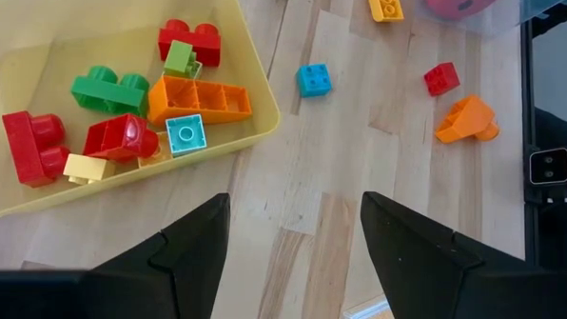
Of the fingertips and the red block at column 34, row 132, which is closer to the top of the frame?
The red block at column 34, row 132.
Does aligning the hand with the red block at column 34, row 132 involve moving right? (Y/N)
N.
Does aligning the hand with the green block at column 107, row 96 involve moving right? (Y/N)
N.
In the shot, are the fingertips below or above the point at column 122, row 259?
Above.
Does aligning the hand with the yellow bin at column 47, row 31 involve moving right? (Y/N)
N.
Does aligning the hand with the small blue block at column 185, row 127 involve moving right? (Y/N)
N.
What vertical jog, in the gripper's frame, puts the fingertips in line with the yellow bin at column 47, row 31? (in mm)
Up: 63 mm.
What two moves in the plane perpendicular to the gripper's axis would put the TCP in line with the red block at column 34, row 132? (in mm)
Left: 225 mm and down: 24 mm.
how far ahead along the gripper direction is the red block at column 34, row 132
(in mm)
Roughly 168 mm.
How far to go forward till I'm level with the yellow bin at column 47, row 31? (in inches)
Roughly 9.7 in.
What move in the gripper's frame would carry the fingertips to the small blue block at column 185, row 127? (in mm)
Left: 91 mm, down: 22 mm and forward: 181 mm.
